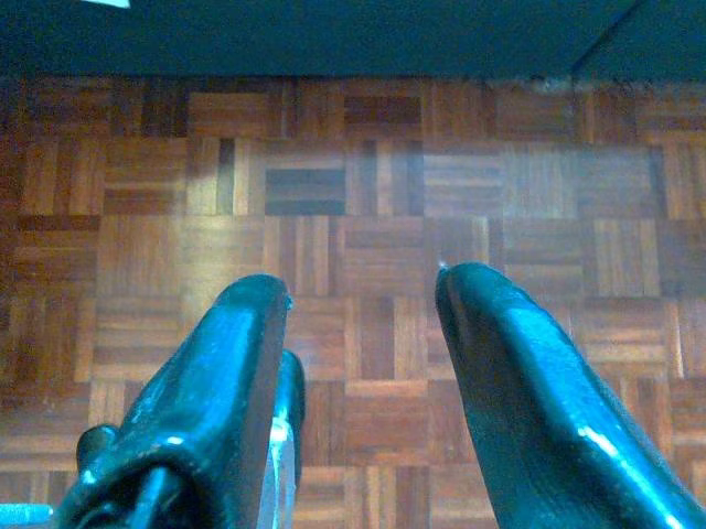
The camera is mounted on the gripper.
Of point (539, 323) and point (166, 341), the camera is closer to point (539, 323).
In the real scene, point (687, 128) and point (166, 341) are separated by 0.929 m, point to point.
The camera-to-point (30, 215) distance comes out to 0.691 m.
